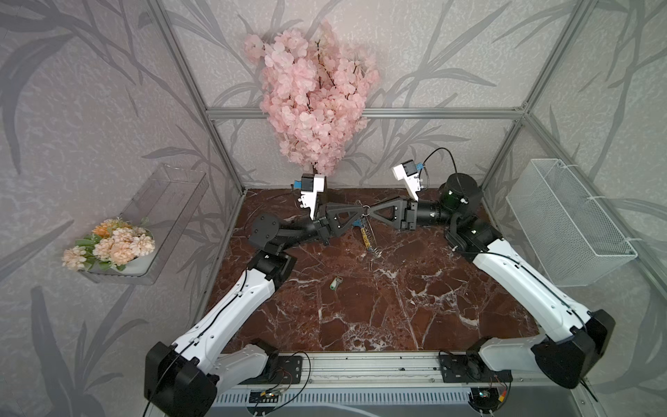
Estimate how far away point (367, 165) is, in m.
1.18
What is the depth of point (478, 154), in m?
1.14
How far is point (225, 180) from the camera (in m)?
1.15
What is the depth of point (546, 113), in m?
0.89
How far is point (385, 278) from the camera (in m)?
0.94
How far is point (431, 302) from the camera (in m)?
0.88
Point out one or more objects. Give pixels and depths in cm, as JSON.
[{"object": "key with green tag", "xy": [337, 281], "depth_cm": 92.8}, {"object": "white wire mesh basket", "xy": [562, 241], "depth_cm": 79.1}, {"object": "pink cherry blossom tree", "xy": [314, 106], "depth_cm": 76.3}]
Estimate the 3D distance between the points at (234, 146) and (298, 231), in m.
0.74
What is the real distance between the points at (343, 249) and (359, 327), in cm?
30.0
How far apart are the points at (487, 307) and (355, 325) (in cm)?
45.6
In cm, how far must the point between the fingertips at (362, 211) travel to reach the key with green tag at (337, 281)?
45.8
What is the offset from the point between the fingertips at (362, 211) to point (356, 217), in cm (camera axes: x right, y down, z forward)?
-1.4, 1.2, -0.1
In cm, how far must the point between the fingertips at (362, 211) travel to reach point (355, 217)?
2.0
